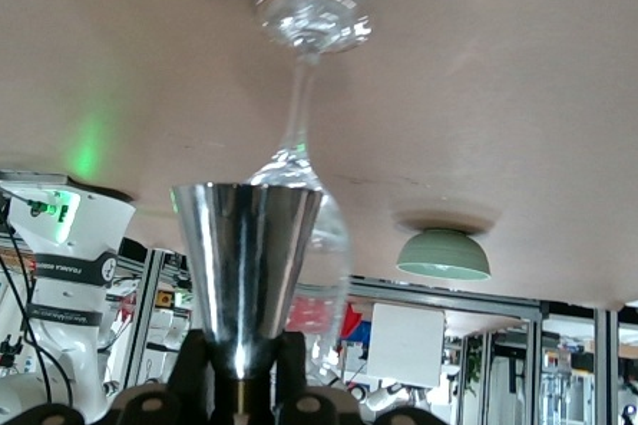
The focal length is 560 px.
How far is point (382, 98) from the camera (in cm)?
40.4
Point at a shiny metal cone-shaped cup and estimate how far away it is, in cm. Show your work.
Pixel: (247, 233)
Edges: (247, 185), (247, 378)
Span in the image = 378 - 185 = 193 px
Physical span ≈ 5.0 cm
Distance from the camera = focal length × physical span / span in the image = 560 × 5.0 / 193 = 14.5 cm
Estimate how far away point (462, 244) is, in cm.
77.0
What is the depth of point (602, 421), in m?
1.232
